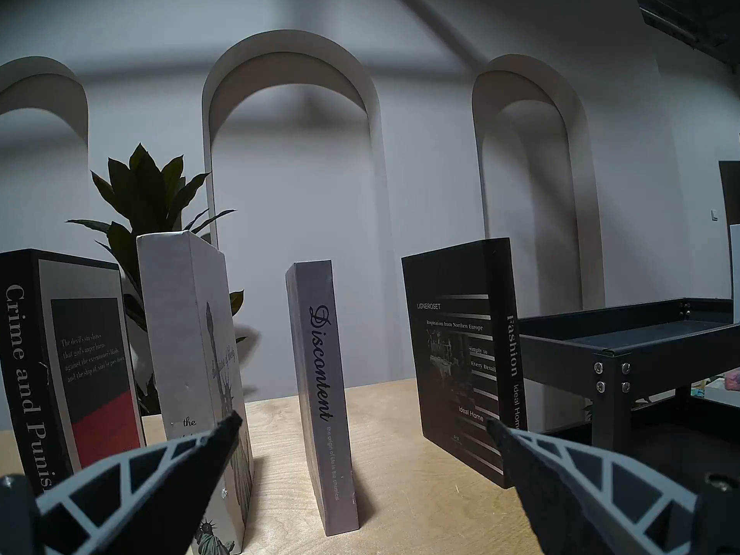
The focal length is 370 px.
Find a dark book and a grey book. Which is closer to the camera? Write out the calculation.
Dark book: pixel (460, 286), depth ≈ 38.2 cm
Grey book: pixel (310, 278), depth ≈ 29.8 cm
Compare the depths: 29.8 < 38.2
Answer: grey book
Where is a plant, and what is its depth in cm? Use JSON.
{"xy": [149, 196], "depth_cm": 119.5}
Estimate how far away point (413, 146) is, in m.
1.735
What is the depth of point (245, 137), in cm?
171.6
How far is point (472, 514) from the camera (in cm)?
33.3
